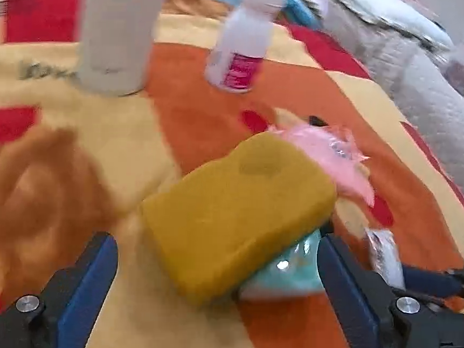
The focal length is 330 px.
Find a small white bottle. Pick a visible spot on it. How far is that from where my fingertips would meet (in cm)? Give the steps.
Where the fingertips would meet: pixel (216, 243), depth: about 13.1 cm
Small white bottle: pixel (241, 48), depth: about 28.2 cm
Ahead = object depth - fingertip depth = 28.2 - 13.1 = 15.1 cm
Right of the fingertips: about 2.2 cm
Down from the fingertips: about -13.0 cm
Straight-line distance = sqrt(ahead^2 + right^2 + down^2) = sqrt(15.1^2 + 2.2^2 + (-13.0)^2) = 20.0 cm
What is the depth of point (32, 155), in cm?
19.3
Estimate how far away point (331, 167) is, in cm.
22.1
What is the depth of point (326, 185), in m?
0.174
